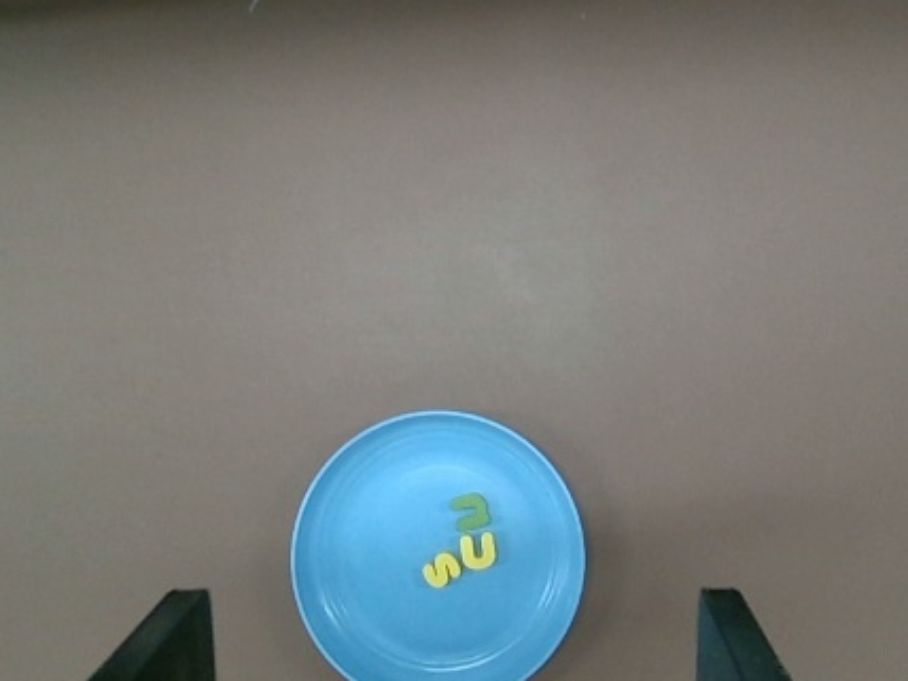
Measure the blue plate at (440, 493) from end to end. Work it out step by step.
Real span ≈ 19.8 cm
Edges: (334, 665), (542, 456)
Apparent span = √((542 - 334)² + (665 - 456)²) = 295 px
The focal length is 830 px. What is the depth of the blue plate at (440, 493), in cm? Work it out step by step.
Distance from the camera = focal length · real span / apparent span = 830 · 19.8 / 295 = 55.7 cm
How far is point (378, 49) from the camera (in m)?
0.618
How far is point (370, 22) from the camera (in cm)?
62.0
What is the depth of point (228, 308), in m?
0.598
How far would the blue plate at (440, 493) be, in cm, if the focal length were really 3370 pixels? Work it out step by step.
Distance from the camera = focal length · real span / apparent span = 3370 · 19.8 / 295 = 226.2 cm
